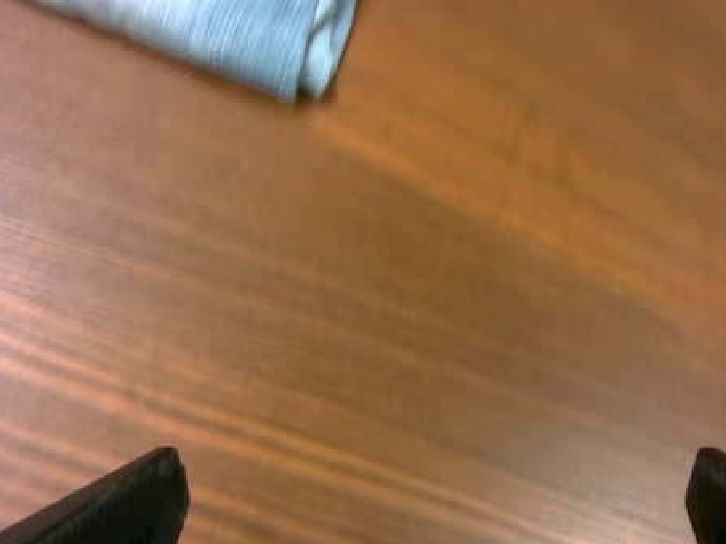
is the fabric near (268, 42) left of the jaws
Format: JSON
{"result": true}

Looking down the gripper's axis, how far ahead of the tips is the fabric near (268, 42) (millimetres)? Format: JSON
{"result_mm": 181}

